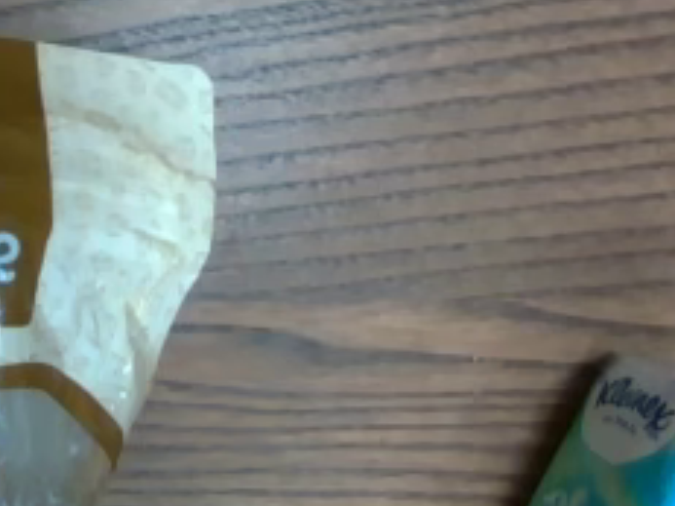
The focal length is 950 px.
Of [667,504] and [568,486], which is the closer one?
[667,504]

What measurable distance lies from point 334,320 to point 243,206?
37 mm

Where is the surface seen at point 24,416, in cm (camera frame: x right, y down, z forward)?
(-6.3, 3.4, 18.6)

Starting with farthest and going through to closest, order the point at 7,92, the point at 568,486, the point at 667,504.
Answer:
the point at 568,486 → the point at 667,504 → the point at 7,92

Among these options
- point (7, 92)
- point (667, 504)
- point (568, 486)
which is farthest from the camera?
point (568, 486)

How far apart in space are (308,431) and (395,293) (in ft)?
0.13

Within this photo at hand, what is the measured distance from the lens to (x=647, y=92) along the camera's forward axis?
0.864 feet

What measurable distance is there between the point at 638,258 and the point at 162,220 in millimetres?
127

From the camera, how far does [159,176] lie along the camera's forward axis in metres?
0.21

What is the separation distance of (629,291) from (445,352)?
5.1 centimetres

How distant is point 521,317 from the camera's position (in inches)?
10.16

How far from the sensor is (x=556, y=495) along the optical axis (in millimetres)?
251

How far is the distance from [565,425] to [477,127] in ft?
0.26

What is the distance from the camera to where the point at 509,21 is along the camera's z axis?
250mm

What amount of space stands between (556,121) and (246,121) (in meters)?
0.08

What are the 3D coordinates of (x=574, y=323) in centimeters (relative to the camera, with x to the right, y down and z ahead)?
(5.8, 1.8, 26.3)

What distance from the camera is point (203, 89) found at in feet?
0.74

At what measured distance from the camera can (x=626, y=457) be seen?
23.4 centimetres

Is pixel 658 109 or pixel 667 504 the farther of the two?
pixel 658 109

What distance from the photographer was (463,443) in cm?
25.6

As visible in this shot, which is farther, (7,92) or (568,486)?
(568,486)

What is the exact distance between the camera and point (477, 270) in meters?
0.25

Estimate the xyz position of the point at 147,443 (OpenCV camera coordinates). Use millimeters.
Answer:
(-46, 47, 230)
